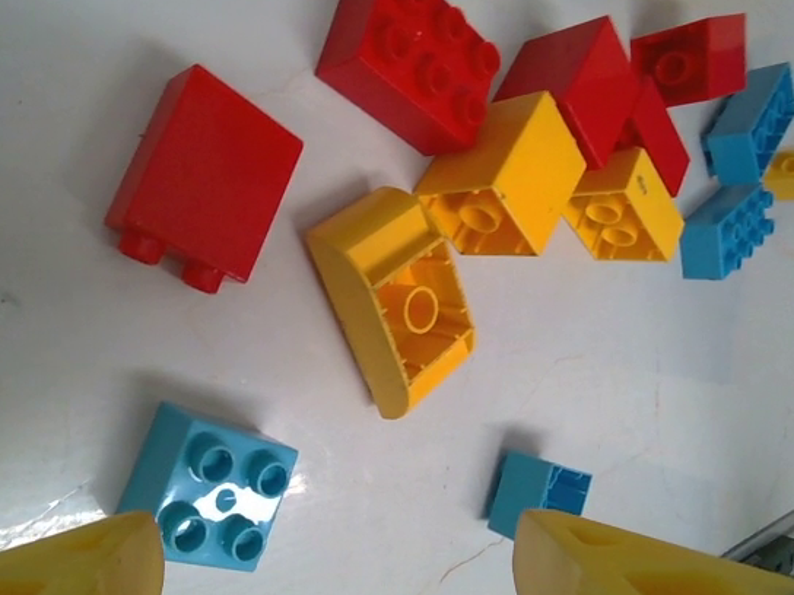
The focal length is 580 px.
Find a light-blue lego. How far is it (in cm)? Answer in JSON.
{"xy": [212, 480], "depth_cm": 12.7}
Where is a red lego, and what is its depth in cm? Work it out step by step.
Pixel: (202, 190)
Edges: (173, 254), (245, 100)
Size in pixels = sqrt((245 - 173)**2 + (254 - 100)**2) = 170 px
Actual size ~ 3.9 cm
Depth = focal length * actual size / size in pixels = 580 * 3.9 / 170 = 13.3 cm
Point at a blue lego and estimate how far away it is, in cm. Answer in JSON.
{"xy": [743, 137], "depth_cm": 28.6}
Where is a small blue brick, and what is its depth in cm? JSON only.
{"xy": [533, 481], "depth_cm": 21.2}
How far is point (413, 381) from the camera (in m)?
0.160
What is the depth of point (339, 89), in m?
0.160
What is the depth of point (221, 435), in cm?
13.1
